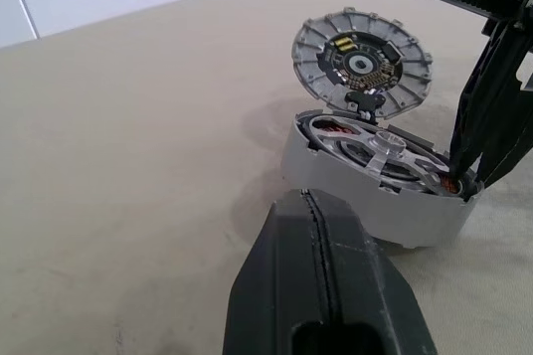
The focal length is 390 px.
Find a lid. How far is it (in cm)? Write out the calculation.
Position in the image: (358, 63)
Edges: (293, 42), (429, 85)
Apparent span = √((429 − 293)² + (85 − 42)²) = 143 px
Actual span ≈ 7.8 cm
Distance = focal length × actual span ÷ apparent span = 390 × 7.8 ÷ 143 = 21.3 cm
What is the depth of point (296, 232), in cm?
7.2
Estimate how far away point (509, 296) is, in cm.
15.9
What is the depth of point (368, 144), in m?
0.17
